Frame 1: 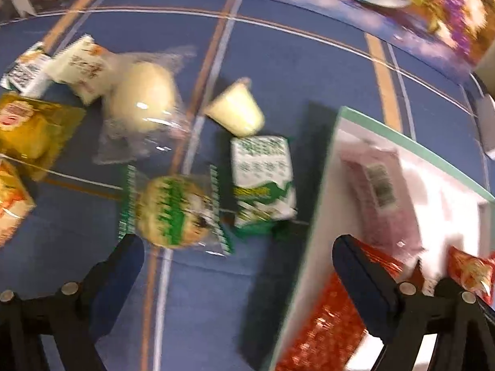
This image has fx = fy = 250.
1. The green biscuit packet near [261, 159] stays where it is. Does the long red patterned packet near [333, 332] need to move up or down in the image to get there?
Up.
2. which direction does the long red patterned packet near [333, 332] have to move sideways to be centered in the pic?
Left.
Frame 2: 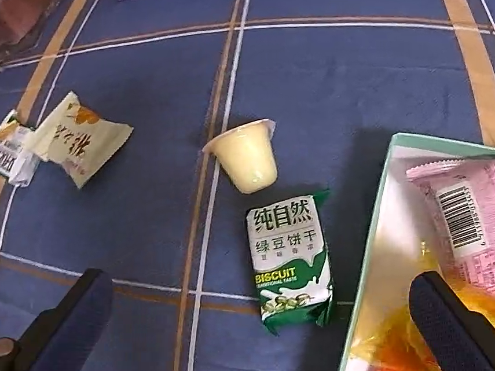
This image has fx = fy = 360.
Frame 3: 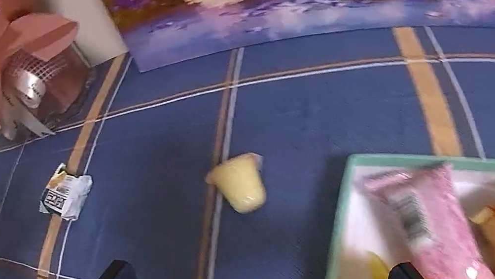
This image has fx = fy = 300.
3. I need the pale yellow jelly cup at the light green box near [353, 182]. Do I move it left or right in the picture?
Right.
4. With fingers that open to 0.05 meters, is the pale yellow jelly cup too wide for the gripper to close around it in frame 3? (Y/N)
N.
